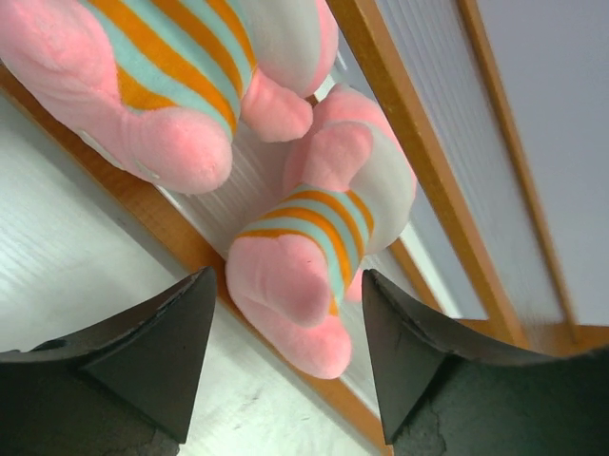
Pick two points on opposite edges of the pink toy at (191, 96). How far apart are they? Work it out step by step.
Physical size ≈ 12.2 cm
Edges: (35, 96), (305, 96)
Apparent size = 305 - 35 = 270 px
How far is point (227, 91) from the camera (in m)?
0.164
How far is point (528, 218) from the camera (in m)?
0.286
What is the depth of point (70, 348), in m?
0.071
